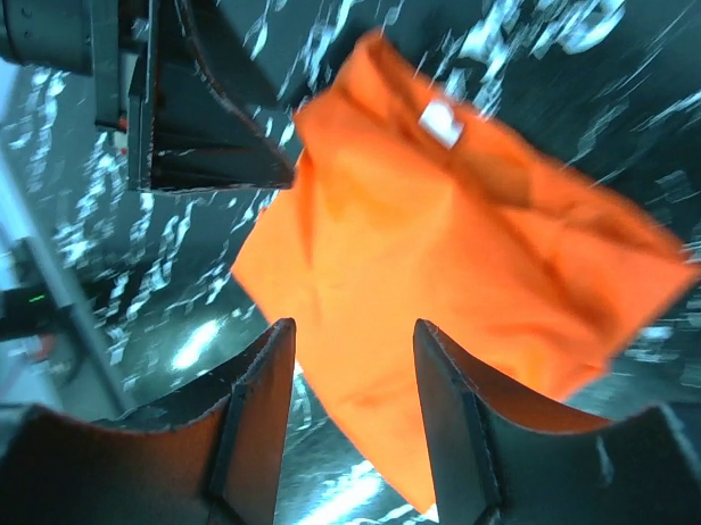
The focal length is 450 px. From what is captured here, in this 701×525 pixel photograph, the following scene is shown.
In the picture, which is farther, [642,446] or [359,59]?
[359,59]

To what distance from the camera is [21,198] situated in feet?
1.963

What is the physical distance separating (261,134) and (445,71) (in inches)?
4.42

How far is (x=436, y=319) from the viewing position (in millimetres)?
214

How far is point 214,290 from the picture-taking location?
38.3 cm

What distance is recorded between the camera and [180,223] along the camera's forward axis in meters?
0.405

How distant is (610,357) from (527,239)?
7.4 cm

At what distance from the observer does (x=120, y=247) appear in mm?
466

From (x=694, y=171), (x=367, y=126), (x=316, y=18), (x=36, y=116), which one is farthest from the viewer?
(x=36, y=116)

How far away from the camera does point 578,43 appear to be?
0.215 meters

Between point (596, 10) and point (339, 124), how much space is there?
0.136m

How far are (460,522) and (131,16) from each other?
0.219 metres

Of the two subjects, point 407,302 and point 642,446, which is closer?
point 642,446

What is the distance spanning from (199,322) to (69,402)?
29.1cm

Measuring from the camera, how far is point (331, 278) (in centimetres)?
28.8

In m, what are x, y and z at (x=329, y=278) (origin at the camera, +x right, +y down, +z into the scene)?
(-0.014, 0.011, 0.289)

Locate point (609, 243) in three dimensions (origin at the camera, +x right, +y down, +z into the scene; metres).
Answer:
(0.115, -0.008, 0.194)

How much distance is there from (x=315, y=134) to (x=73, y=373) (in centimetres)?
48.1

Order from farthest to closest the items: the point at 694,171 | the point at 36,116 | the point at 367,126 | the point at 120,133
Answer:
the point at 36,116 > the point at 367,126 > the point at 120,133 > the point at 694,171

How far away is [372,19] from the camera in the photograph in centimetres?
28.0

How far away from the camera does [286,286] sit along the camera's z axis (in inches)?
12.30

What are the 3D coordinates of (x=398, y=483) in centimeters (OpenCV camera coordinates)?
(2.6, 12.1, 24.0)

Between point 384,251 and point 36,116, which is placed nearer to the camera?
point 384,251
